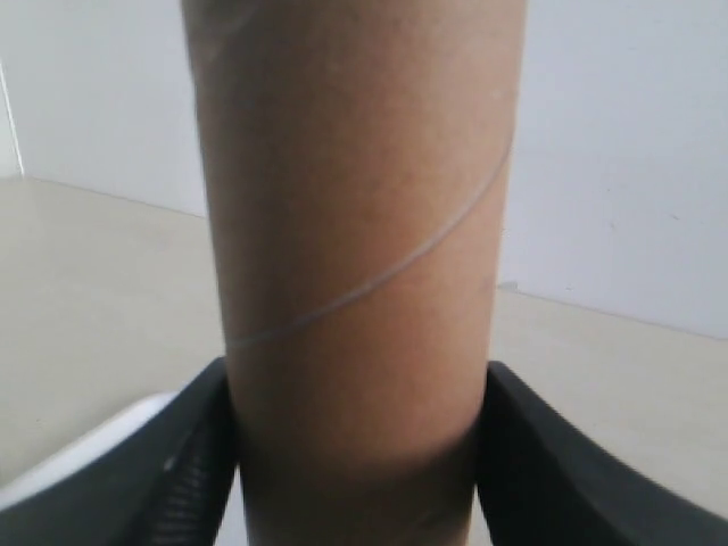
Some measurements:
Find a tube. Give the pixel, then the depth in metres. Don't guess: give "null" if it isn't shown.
(358,228), 0.078 m
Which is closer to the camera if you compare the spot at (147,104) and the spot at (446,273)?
The spot at (446,273)
